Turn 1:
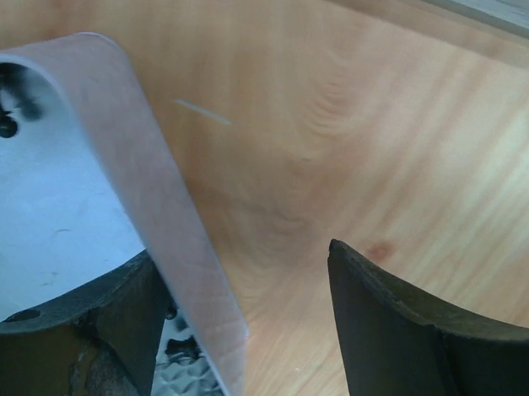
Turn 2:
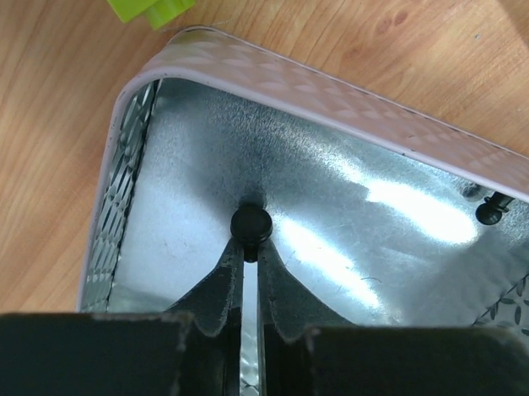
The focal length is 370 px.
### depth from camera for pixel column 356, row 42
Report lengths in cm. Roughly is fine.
11 centimeters.

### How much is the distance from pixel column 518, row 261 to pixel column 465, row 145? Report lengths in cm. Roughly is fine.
9 centimeters.

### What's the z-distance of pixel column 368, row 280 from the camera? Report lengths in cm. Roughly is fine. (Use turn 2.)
17 centimeters.

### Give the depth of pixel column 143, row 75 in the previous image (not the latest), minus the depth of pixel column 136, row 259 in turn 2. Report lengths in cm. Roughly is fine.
-2 centimeters.

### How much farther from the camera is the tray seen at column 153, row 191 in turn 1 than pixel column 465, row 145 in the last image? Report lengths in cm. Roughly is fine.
2 centimeters.

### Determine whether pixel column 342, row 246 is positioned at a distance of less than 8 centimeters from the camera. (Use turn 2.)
No.

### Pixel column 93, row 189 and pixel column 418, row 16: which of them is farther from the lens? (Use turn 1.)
Pixel column 93, row 189.

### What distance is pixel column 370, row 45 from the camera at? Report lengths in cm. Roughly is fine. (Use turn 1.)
13 centimeters.

